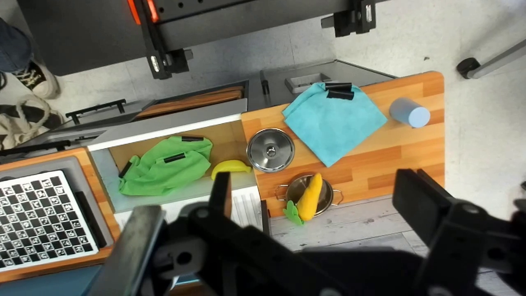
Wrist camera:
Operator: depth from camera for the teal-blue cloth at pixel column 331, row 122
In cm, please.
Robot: 60.2
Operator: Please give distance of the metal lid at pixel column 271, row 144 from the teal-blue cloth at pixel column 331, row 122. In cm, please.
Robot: 12.8
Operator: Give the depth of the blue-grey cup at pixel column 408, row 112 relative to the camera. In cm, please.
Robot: 55.8
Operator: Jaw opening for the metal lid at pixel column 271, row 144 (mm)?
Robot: 98
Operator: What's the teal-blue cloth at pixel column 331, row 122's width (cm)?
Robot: 15.0
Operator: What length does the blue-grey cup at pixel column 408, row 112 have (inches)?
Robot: 3.2
